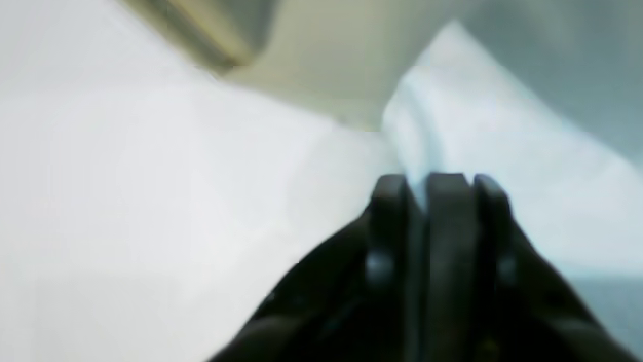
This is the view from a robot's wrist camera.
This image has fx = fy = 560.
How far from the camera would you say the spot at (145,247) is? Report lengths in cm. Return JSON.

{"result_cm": 20.6}

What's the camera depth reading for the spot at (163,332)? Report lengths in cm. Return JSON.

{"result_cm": 20.0}

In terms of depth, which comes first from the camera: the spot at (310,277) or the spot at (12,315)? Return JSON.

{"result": "spot at (310,277)"}

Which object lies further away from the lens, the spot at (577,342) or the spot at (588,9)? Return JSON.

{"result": "spot at (588,9)"}

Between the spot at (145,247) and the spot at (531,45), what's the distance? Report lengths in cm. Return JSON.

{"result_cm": 15.3}

